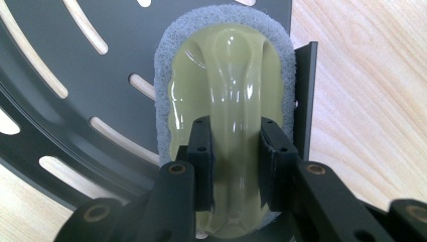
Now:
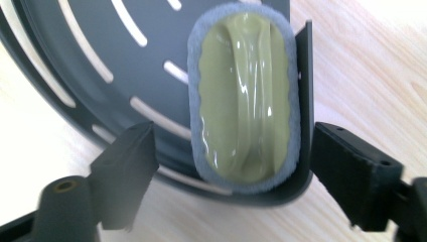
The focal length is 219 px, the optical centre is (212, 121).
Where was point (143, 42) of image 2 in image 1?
[103, 49]
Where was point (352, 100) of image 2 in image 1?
[358, 126]
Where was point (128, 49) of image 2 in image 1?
[84, 58]
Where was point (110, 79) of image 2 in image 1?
[64, 93]
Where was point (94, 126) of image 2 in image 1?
[43, 157]
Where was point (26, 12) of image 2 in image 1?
out of view
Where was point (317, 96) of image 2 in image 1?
[316, 121]
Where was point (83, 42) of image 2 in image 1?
[24, 46]
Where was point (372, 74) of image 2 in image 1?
[385, 96]
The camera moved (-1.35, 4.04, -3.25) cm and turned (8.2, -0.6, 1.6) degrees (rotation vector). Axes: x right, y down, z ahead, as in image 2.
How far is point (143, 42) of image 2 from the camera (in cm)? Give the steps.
Same point in image 1: (103, 49)
Lens distortion: small
With the camera's turn undone = (103, 49) rotated by (-8.2, 0.6, -1.6) degrees = (108, 86)
Parallax in y = 86 - 42 = 44 px
Pixels from centre = 86 - 121 = -35 px
Depth = (focal length · move down - pixels from centre · move ahead) / parallax = (219 · 4.04 - (-35) · (-3.25)) / 44 = (884.76 - 113.75) / 44 = 771.01 / 44 = 17.5 cm
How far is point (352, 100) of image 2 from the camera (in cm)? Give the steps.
Same point in image 1: (358, 126)
Lens distortion: small
With the camera's turn undone = (358, 126) rotated by (-8.2, 0.6, -1.6) degrees = (364, 154)
Parallax in y = 154 - 100 = 54 px
Pixels from centre = 154 - 121 = 33 px
Depth = (focal length · move down - pixels from centre · move ahead) / parallax = (219 · 4.04 - 33 · (-3.25)) / 54 = (884.76 - (-107.25)) / 54 = 992.01 / 54 = 18.4 cm
